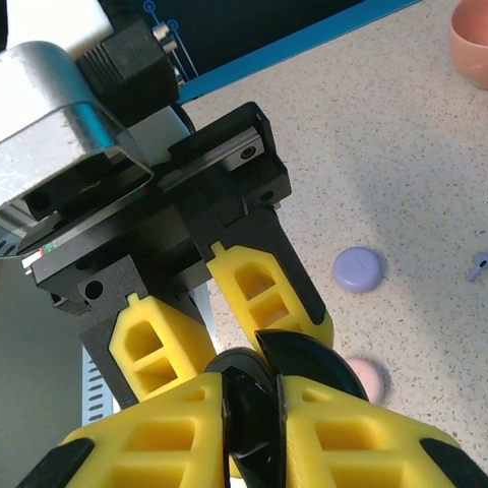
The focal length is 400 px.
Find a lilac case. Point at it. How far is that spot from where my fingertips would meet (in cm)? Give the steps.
Where the fingertips would meet: pixel (254, 395), depth ≈ 9.3 cm
Lilac case: pixel (358, 268), depth ≈ 40.2 cm
Ahead = object depth − fingertip depth = 40.2 − 9.3 = 30.9 cm
Right of the fingertips ≈ 10.9 cm
Down from the fingertips ≈ -1.4 cm
Straight-line distance = √(ahead² + right² + down²) = √(30.9² + 10.9² + (-1.4)²) = 32.8 cm
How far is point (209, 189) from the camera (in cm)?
12.5
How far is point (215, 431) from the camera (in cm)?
6.5
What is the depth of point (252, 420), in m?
0.095
